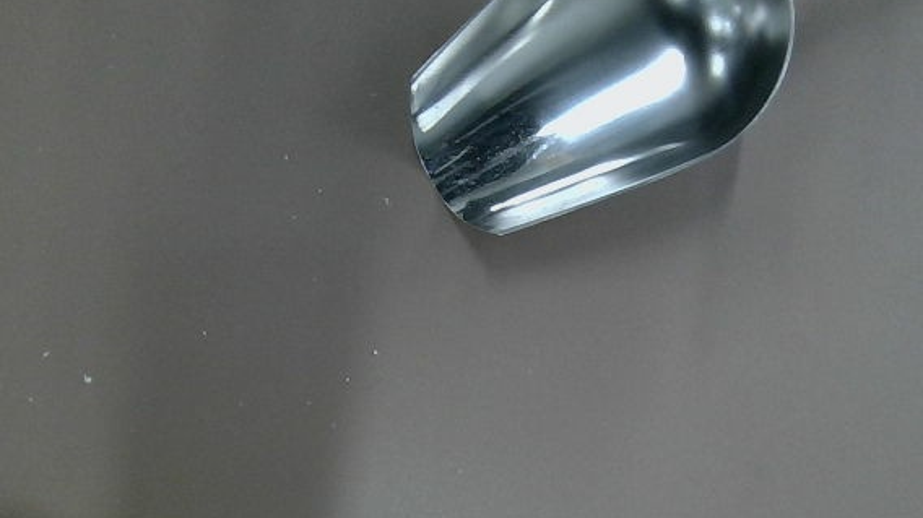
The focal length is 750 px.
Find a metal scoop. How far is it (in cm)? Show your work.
Location: (597, 78)
Edges: (414, 137), (791, 0)
Apparent size = sqrt((791 - 414)^2 + (137 - 0)^2) = 401 px
True size ≈ 14.8 cm
Distance from the camera = focal length * true size / apparent size = 750 * 14.8 / 401 = 27.7 cm
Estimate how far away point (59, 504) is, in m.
0.315
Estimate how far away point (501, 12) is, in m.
0.284
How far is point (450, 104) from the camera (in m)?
0.294
